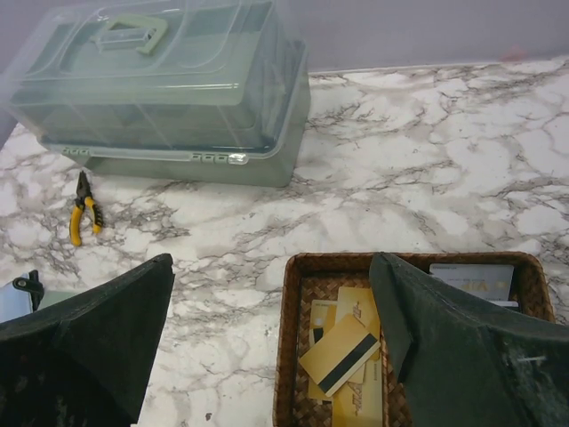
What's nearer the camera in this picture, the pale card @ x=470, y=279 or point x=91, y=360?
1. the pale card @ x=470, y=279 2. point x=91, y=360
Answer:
2
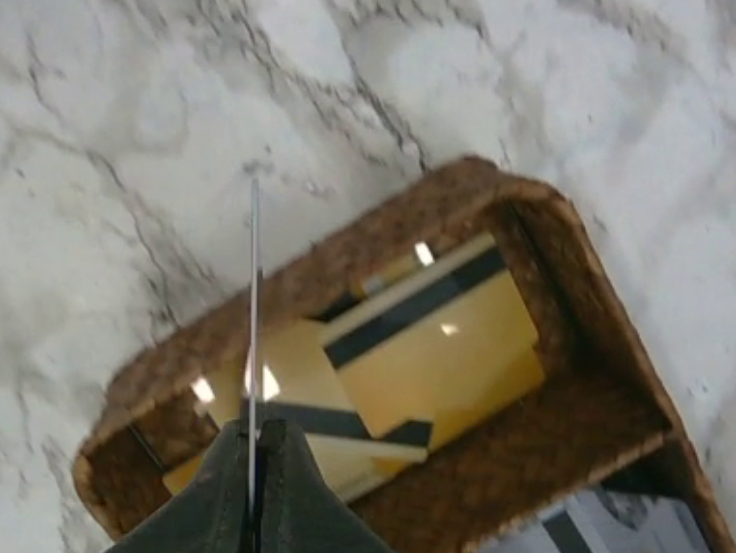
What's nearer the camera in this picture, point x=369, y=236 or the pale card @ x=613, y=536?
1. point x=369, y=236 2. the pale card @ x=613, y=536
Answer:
1
